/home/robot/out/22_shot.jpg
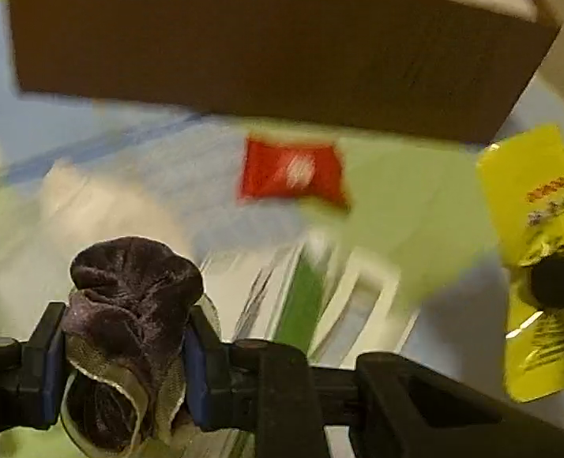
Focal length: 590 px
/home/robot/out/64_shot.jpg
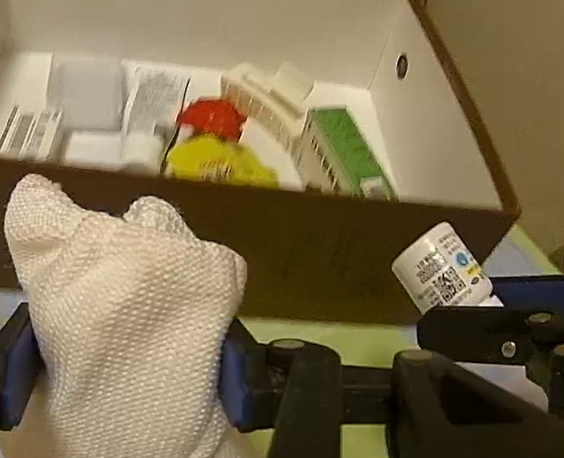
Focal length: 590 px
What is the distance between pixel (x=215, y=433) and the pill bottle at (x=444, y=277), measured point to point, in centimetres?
About 10.6 cm apart.

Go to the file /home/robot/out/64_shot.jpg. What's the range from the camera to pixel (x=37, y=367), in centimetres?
Roughly 12.3 cm.

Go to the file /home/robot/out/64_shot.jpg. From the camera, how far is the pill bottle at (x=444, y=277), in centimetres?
The pill bottle at (x=444, y=277) sits about 20.2 cm away.

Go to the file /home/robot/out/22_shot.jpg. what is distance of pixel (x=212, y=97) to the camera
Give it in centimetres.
Depth: 36.0 cm.

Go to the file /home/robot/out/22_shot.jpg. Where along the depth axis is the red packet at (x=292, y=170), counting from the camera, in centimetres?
Its depth is about 33.9 cm.

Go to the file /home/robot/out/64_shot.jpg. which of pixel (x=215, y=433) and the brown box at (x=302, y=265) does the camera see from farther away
The brown box at (x=302, y=265) is further away.

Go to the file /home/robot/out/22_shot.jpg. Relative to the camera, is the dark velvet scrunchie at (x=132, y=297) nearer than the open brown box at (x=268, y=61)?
yes

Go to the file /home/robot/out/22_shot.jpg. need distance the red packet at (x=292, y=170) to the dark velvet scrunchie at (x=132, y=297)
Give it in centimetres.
Close to 21.1 cm.

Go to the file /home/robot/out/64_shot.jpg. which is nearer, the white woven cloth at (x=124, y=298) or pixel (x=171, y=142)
Closer: the white woven cloth at (x=124, y=298)

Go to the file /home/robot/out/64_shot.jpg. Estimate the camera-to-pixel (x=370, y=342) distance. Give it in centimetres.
It's roughly 36.8 cm from the lens.

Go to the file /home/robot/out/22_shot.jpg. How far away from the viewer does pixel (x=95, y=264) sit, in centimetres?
Roughly 14.1 cm.

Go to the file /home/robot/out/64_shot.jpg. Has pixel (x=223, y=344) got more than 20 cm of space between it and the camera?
no

